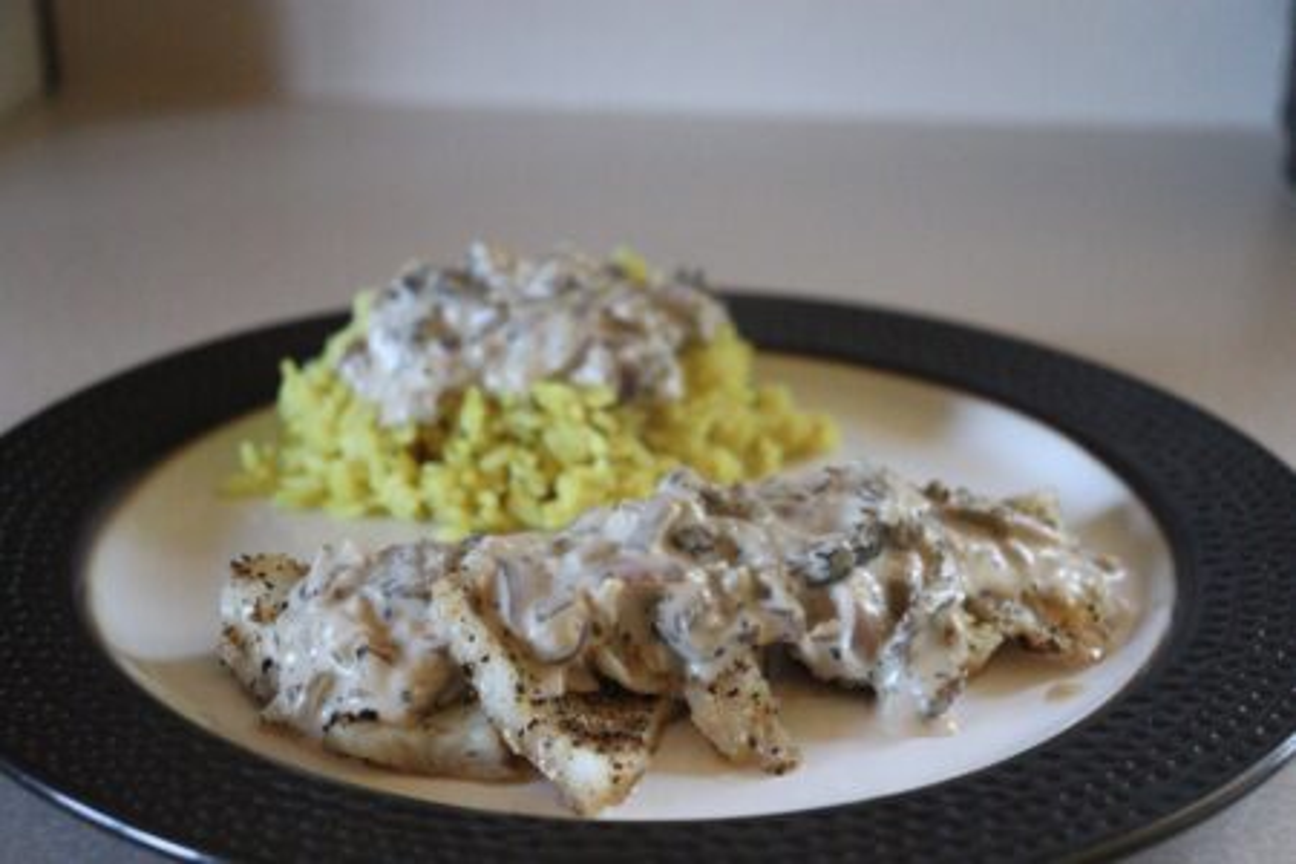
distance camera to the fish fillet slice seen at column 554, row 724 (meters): 0.49
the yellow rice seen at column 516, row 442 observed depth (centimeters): 61
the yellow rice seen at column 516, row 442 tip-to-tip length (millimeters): 129
